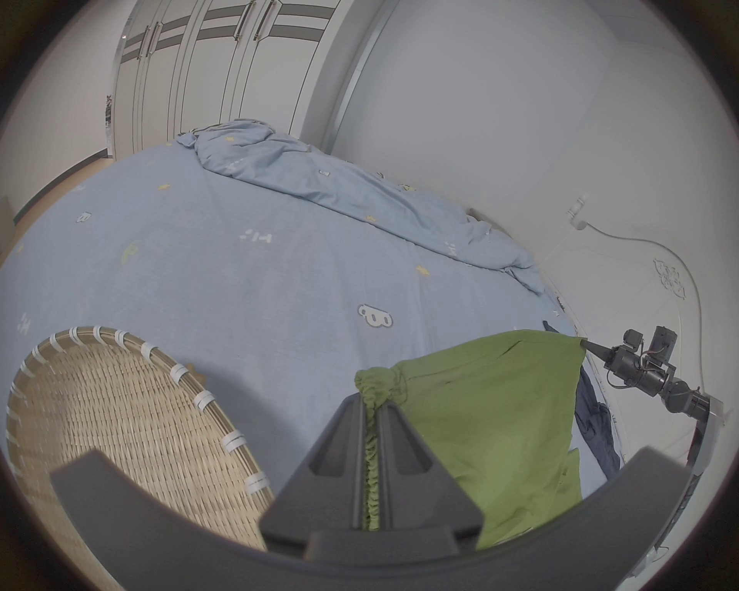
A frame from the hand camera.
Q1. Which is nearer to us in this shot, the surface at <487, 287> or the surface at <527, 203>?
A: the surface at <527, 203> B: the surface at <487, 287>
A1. B

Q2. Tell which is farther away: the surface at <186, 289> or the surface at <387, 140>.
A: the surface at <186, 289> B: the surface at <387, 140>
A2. B

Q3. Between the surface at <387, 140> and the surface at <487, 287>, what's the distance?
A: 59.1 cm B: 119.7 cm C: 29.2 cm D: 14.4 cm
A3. B

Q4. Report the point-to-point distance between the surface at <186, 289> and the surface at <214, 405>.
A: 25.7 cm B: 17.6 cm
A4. B

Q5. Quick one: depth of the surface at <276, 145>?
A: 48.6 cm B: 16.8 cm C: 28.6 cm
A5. A

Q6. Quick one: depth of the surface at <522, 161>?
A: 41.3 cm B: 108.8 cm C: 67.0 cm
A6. B

